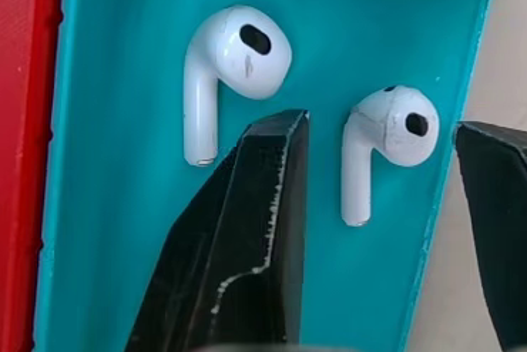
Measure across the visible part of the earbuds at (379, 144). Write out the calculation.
True size ≈ 2.6 cm
Edge pixels: (340, 184), (426, 97)
Apparent size = √((426 − 340)² + (184 − 97)²) = 122 px
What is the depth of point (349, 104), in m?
0.119
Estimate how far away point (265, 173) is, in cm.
8.0
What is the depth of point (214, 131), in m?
0.110
